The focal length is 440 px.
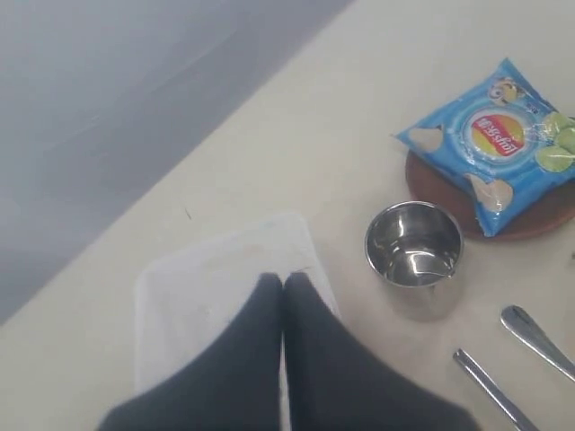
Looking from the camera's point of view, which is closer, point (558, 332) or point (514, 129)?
point (558, 332)

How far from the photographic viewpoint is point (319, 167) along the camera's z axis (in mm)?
474

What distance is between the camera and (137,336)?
44.5 cm

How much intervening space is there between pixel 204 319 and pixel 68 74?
0.305 m

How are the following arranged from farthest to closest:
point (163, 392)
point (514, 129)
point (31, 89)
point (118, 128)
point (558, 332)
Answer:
point (118, 128) → point (31, 89) → point (514, 129) → point (558, 332) → point (163, 392)

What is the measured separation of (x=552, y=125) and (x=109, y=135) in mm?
472

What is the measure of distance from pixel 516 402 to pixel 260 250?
231 mm

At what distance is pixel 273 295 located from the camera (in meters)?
0.100

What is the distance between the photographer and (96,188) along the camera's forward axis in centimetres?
57.5

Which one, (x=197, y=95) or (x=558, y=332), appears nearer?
(x=558, y=332)

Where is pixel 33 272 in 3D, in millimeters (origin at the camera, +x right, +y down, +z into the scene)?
(-307, 94, 545)

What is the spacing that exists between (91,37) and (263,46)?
22.8 cm

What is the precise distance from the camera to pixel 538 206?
13.87 inches

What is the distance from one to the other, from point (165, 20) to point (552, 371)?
50.7 centimetres

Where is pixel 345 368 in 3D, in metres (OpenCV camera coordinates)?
(0.009, 0.027, 0.071)

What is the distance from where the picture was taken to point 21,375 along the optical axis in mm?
471

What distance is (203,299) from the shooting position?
0.409m

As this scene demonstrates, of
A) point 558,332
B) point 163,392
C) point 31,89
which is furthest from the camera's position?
point 31,89

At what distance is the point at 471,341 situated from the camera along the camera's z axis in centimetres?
33.3

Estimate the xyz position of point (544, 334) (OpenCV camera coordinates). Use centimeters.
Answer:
(18.3, 9.9, 31.8)

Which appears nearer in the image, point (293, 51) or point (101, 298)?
point (101, 298)

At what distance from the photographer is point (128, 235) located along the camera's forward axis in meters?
0.519

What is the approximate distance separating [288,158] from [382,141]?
0.341ft
